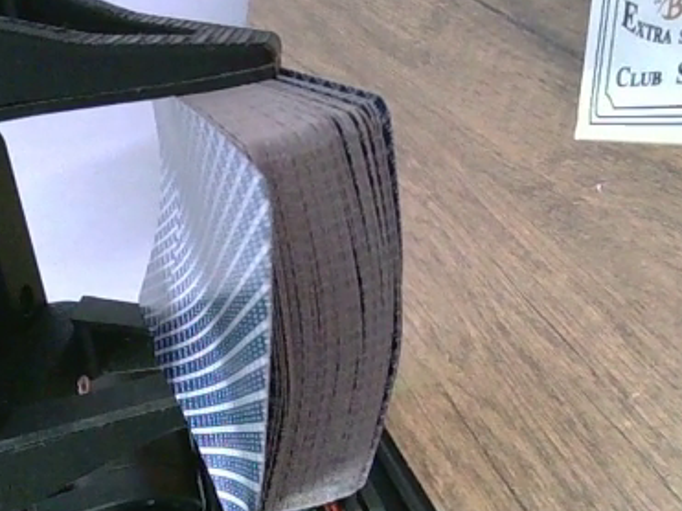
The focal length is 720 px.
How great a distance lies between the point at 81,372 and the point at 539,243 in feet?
0.49

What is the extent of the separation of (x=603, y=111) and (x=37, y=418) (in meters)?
0.15

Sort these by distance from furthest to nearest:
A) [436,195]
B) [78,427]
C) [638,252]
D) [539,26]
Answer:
[436,195], [539,26], [638,252], [78,427]

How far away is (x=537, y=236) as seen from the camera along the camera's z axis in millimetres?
244

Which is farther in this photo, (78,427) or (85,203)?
(85,203)

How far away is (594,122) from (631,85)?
1.4 centimetres

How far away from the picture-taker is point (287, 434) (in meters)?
0.10

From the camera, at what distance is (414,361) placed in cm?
31.4

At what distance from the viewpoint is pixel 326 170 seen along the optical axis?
92mm

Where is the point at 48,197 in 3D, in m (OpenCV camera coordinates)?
(-0.243, -0.049, 0.575)

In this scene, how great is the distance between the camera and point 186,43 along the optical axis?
11.9 cm

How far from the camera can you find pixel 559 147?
0.23 metres

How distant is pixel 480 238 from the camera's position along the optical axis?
27.1 cm

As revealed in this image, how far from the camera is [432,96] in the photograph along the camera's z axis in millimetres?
297

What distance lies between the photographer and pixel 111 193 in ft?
1.96

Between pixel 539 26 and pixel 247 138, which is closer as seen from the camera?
pixel 247 138

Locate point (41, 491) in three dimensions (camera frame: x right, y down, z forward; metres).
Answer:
(-0.064, 0.051, 0.144)

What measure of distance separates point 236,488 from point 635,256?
143 mm

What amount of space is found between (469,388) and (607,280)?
79 millimetres

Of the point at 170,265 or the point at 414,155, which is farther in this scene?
the point at 414,155

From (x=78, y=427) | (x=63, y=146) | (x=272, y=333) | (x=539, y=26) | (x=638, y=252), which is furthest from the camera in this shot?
(x=63, y=146)

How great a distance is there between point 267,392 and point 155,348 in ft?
0.26

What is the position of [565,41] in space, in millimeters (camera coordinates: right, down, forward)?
(66, -64, 232)
